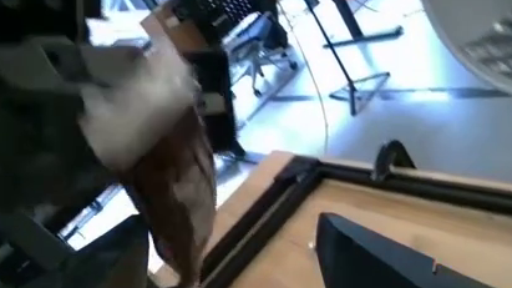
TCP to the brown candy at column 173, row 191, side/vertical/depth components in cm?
1.8 left / 0.9 up / 0.5 forward
